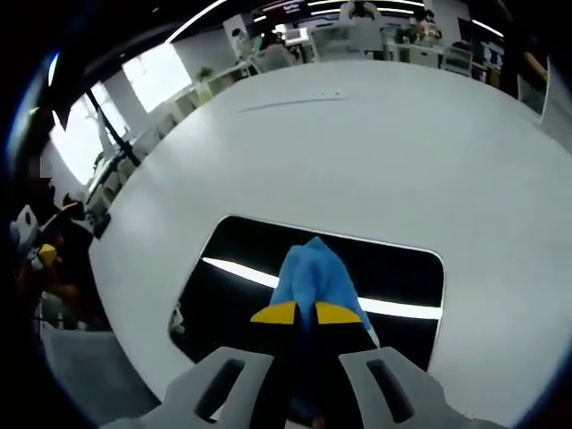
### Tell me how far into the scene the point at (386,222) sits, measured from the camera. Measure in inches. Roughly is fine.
Approximately 6in.

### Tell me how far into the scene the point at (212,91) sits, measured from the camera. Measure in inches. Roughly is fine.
Approximately 112in.

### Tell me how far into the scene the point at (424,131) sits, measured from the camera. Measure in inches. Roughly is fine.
Approximately 9in.

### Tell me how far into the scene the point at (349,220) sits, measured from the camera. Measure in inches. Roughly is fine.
Approximately 7in.

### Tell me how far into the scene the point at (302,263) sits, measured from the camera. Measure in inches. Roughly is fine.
Approximately 5in.

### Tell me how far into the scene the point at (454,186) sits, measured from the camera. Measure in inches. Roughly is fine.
Approximately 6in.

